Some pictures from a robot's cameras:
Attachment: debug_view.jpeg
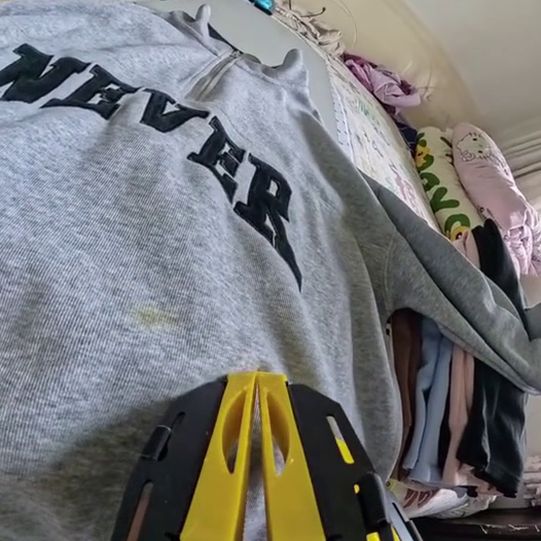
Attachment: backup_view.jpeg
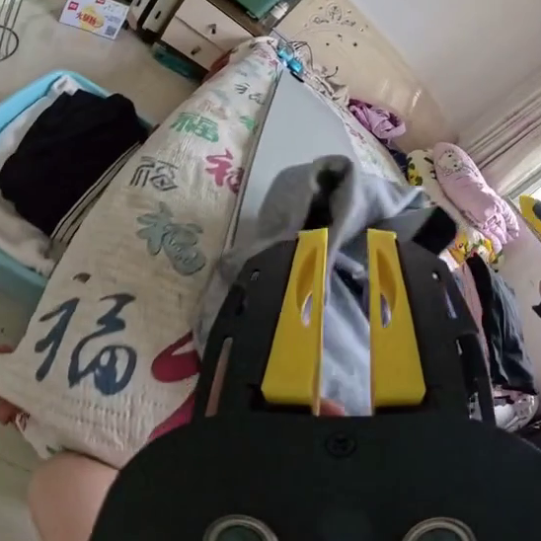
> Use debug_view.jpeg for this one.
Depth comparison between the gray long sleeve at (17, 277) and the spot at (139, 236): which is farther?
the spot at (139, 236)
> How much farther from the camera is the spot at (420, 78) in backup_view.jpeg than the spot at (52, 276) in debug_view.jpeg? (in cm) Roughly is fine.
161 centimeters
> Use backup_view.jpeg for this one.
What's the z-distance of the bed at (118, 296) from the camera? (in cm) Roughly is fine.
about 23 centimeters
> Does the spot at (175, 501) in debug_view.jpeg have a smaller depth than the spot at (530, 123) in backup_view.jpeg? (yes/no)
yes
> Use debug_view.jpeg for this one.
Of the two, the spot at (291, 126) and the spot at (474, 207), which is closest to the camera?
the spot at (291, 126)
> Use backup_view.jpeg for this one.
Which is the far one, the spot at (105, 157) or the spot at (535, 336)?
the spot at (535, 336)
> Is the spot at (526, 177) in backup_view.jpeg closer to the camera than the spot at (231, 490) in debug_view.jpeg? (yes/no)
no
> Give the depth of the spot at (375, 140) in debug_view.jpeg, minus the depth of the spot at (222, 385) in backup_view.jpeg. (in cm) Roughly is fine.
80 centimeters
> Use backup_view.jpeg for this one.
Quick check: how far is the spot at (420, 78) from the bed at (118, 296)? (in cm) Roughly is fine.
about 261 centimeters
